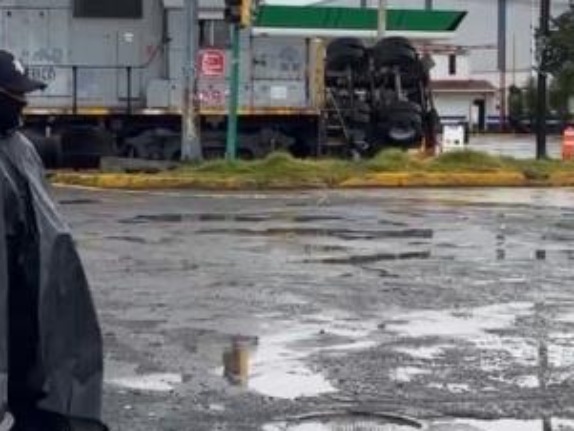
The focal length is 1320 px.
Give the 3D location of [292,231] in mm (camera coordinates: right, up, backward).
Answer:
(74, -204, -16795)

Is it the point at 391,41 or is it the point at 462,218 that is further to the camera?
the point at 391,41

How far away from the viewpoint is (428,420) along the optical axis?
22.8 feet

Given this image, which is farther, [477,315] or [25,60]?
[25,60]

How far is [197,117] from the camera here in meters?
29.4

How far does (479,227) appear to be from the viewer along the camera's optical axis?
17.5 m

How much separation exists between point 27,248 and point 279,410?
9.42ft

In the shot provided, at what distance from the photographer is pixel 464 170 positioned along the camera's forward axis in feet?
91.0

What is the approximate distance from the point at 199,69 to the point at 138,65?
276 centimetres

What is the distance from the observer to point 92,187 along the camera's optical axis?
25.6 m

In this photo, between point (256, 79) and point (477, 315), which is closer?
point (477, 315)

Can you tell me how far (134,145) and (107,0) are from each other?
3.36m

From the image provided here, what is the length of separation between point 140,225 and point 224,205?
4.01 meters

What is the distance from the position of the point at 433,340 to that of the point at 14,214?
511 centimetres

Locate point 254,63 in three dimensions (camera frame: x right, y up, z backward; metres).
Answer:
(-0.77, 3.57, -31.04)

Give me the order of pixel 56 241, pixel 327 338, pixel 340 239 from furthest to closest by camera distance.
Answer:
pixel 340 239 > pixel 327 338 > pixel 56 241

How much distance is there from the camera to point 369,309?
415 inches

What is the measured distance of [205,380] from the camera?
7.95 m

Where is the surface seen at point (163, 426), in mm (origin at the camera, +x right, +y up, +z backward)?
(-629, -1071, -6821)

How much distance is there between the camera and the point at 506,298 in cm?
1115

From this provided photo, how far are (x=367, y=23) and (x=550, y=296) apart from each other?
113 ft

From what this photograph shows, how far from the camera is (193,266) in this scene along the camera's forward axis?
43.4ft

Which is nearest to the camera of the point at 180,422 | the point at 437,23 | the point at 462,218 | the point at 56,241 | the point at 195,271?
the point at 56,241
